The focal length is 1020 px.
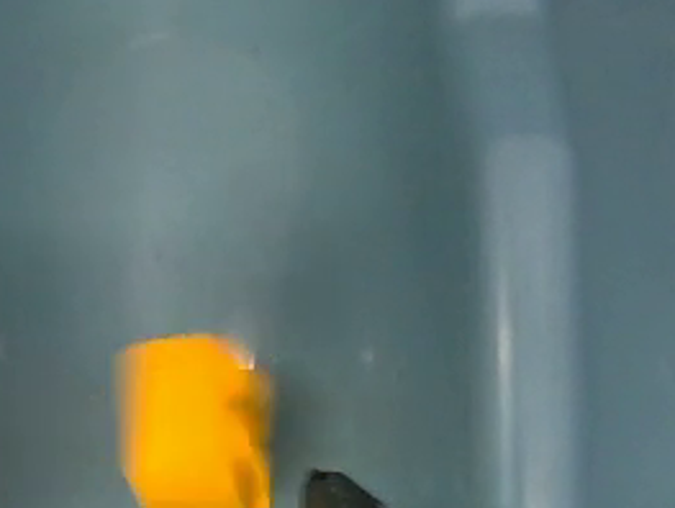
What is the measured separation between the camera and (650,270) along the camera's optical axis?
231 millimetres

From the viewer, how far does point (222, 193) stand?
0.761 feet

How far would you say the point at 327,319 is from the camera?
0.739 ft

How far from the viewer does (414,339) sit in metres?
0.213

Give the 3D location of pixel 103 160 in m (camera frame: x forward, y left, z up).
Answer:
(0.232, 0.054, 0.022)

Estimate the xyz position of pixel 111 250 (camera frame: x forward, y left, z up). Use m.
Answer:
(0.229, 0.052, 0.001)

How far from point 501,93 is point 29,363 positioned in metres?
0.116

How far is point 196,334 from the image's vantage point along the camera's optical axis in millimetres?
226

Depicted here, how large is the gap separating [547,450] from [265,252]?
0.092 meters

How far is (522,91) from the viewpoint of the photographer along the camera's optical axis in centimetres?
17.6

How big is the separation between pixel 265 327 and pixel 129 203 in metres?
0.042

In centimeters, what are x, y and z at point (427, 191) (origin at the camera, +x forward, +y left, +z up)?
(19.9, -1.6, 1.2)

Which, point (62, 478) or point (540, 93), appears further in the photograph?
point (62, 478)

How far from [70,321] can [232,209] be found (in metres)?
0.045

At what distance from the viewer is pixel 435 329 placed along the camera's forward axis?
0.605ft

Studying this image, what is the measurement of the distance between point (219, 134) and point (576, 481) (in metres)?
0.117

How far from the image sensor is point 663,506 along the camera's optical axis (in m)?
0.222

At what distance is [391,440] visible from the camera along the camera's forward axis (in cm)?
21.6

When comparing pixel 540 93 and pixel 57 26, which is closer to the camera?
pixel 540 93

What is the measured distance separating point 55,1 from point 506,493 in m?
0.152

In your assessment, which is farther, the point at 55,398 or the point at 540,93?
the point at 55,398
